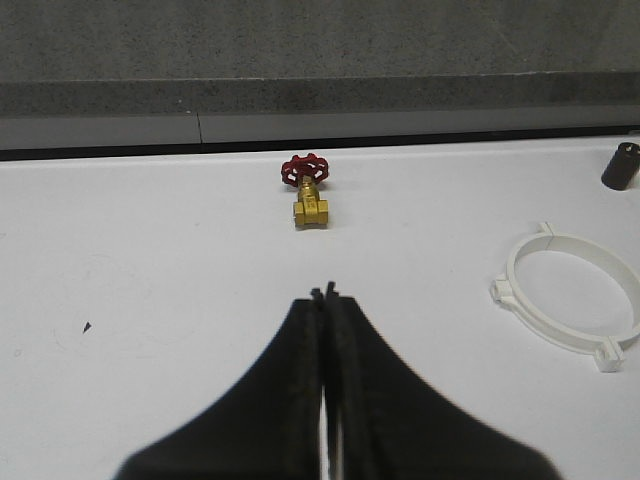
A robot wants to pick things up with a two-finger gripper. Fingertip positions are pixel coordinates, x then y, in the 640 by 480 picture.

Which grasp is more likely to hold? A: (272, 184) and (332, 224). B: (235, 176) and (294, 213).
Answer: A

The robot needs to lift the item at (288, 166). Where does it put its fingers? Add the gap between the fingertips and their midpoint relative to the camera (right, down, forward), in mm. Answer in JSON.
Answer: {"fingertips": [[288, 195], [328, 196]], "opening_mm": 42, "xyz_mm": [-13, -23, 516]}

